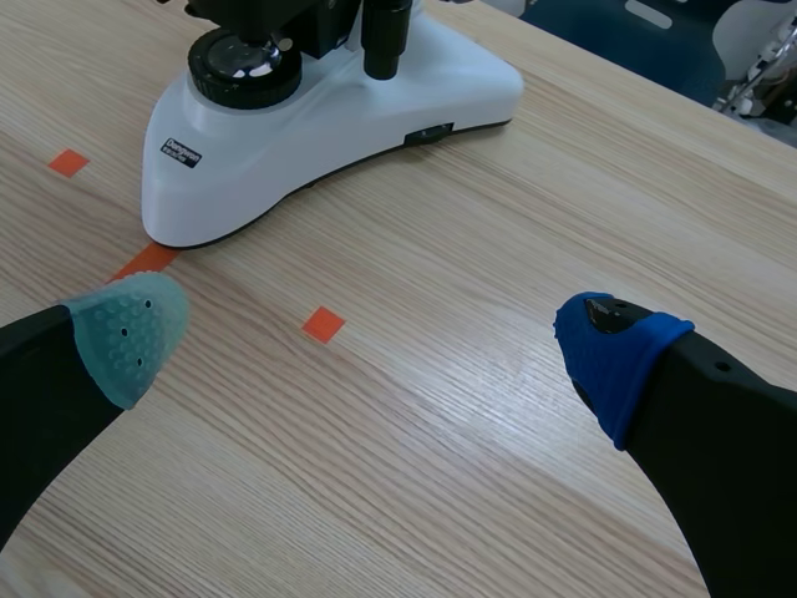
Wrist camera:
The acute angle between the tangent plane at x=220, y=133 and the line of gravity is 52 degrees.
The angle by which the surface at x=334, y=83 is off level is 40 degrees.
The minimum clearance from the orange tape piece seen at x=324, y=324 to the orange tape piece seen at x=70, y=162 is 0.196 m.
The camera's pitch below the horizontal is 61 degrees.
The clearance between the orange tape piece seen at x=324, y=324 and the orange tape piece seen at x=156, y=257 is 0.096 m.
